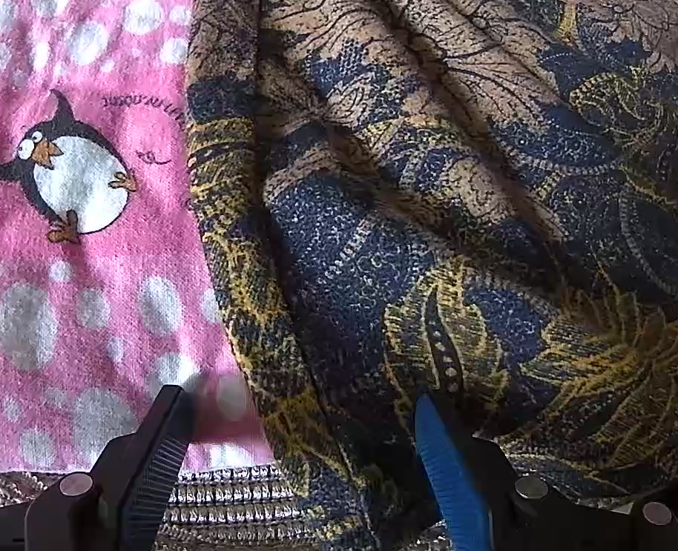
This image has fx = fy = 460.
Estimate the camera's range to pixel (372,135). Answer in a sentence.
Pixel (372,135) lies at roughly 14.1 cm from the camera.
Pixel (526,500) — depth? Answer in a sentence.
Pixel (526,500) has a depth from the camera of 7.2 cm.
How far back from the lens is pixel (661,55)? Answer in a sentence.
The z-distance from the camera to pixel (661,55) is 19.4 cm.
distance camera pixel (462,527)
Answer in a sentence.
The estimated depth of pixel (462,527) from the camera is 7.6 cm.
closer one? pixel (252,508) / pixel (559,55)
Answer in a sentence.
Checking pixel (252,508) against pixel (559,55), the one with less depth is pixel (252,508).
